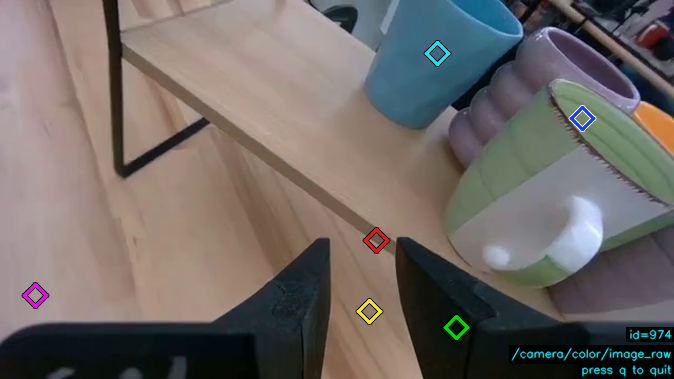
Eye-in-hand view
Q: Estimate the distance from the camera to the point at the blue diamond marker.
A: approximately 0.195 m
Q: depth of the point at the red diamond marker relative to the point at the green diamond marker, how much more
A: approximately 0.153 m
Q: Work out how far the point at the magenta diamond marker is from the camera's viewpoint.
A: approximately 0.242 m
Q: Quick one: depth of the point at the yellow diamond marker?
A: approximately 0.344 m
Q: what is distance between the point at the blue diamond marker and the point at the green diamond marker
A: approximately 0.189 m
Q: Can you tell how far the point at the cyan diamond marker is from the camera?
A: approximately 0.238 m
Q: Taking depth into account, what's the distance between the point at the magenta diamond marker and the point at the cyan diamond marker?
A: approximately 0.333 m
